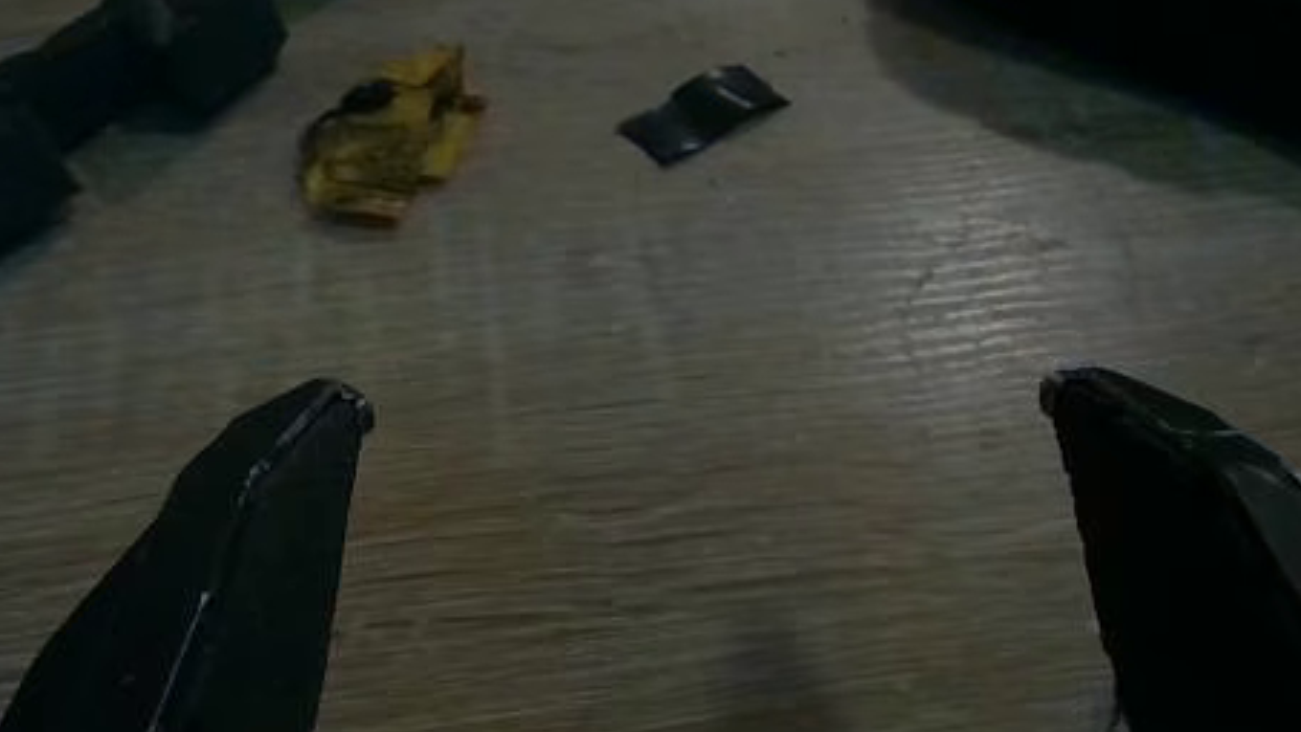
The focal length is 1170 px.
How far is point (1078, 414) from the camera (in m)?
0.105
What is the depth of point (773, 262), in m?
0.216
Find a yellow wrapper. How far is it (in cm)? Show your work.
Position in the image: (386, 133)
Endpoints: (308, 210), (467, 78)
Span in the image = sqrt((467 - 308)^2 + (210 - 78)^2) = 207 px
Real span ≈ 4.5 cm
Distance = focal length * real span / span in the image = 1170 * 4.5 / 207 = 25.4 cm
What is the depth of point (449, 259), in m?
0.225
